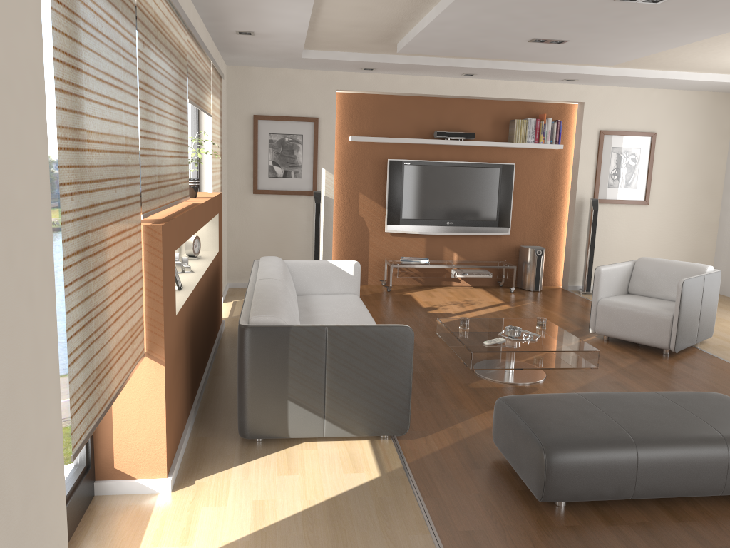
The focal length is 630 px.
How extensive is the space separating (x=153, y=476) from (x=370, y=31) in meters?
4.00

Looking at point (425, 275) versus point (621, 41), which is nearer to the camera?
point (621, 41)

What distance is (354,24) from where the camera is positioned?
5113 mm

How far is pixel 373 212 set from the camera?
776cm

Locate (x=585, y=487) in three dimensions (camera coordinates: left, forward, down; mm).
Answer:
(-953, 2732, 923)

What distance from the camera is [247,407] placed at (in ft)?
10.7

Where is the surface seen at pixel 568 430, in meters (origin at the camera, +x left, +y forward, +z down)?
(-0.91, 2.83, 0.70)

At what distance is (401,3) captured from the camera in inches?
173

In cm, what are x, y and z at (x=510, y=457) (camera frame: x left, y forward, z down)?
(-71, 308, 89)

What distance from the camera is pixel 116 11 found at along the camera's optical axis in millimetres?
2199

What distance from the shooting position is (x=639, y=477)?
2.76 m

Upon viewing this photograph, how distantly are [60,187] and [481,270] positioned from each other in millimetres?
6582

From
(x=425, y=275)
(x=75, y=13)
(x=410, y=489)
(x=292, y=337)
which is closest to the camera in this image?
(x=75, y=13)

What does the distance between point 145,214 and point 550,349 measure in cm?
278

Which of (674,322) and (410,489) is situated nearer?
(410,489)

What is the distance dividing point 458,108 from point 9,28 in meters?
6.75

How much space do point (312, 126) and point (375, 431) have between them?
4651mm

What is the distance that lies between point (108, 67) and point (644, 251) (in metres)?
7.44

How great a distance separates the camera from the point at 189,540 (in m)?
2.49

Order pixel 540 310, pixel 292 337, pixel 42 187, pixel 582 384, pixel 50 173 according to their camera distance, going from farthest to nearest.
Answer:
pixel 540 310 > pixel 582 384 > pixel 292 337 > pixel 50 173 > pixel 42 187

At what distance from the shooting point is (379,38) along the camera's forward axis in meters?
5.62

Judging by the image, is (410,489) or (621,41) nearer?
(410,489)

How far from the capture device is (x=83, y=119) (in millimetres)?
1841
